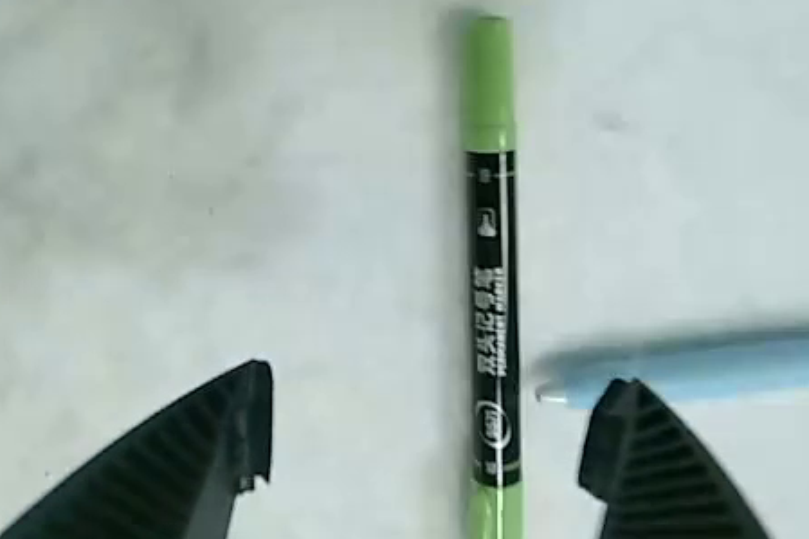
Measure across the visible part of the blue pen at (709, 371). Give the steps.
Physical size ≈ 1.3 cm
Endpoints: (706, 345), (712, 397)
Size in pixels = √((712 − 706)² + (397 − 345)²) = 52 px
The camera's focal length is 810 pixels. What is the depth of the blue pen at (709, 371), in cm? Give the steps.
Depth = focal length × physical size / size in pixels = 810 × 1.3 / 52 = 20.2 cm
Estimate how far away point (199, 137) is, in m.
0.163
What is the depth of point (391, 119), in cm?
17.0
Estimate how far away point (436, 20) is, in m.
0.166
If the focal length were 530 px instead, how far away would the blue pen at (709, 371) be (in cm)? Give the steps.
Depth = focal length × physical size / size in pixels = 530 × 1.3 / 52 = 13.2 cm
